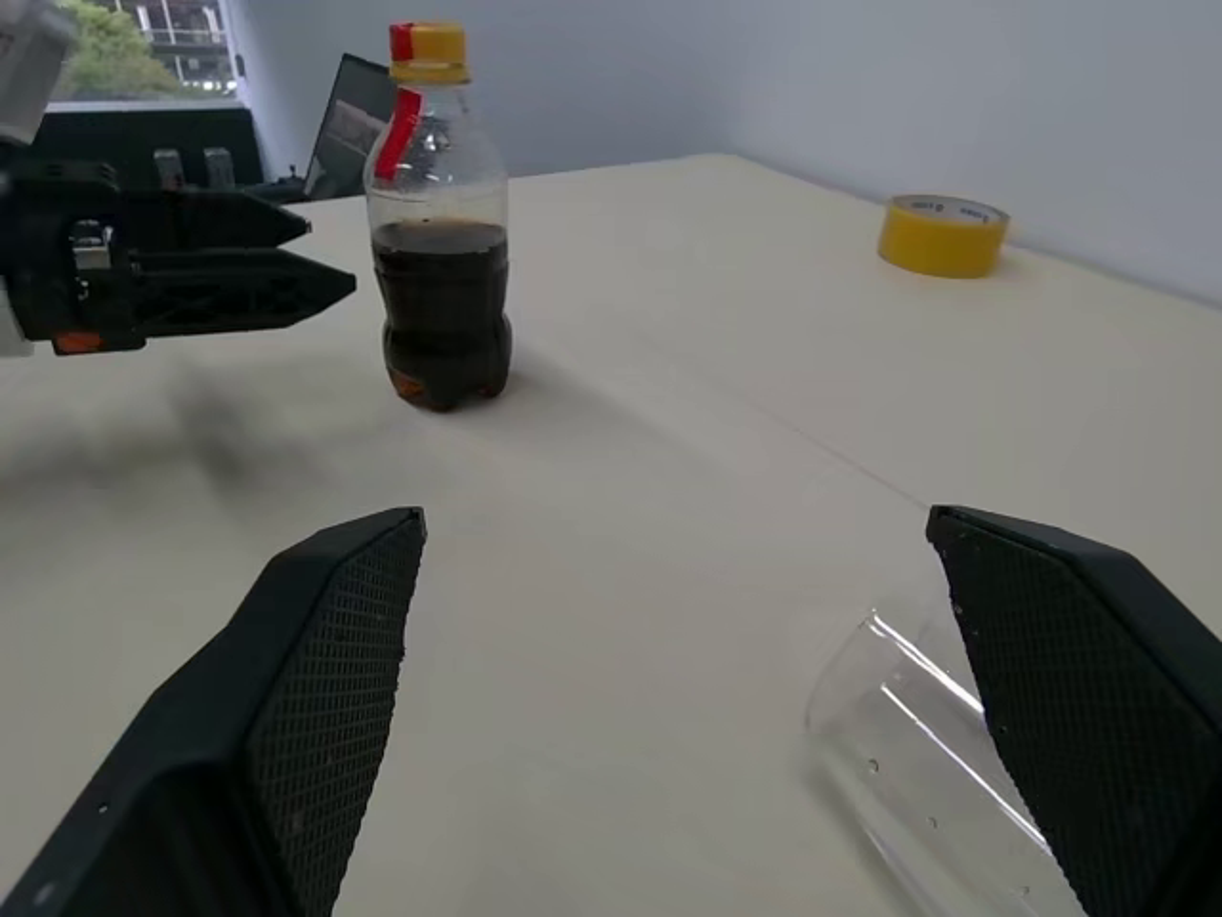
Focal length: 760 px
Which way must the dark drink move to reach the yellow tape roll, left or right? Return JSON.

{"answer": "right"}

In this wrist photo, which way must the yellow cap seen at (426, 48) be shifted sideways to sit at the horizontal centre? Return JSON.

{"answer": "right"}

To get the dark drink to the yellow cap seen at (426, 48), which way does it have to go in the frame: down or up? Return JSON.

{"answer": "up"}

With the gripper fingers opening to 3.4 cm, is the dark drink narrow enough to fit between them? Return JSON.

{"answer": false}

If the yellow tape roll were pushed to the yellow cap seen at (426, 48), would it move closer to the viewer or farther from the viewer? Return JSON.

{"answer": "closer"}

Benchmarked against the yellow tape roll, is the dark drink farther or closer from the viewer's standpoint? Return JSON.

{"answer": "closer"}

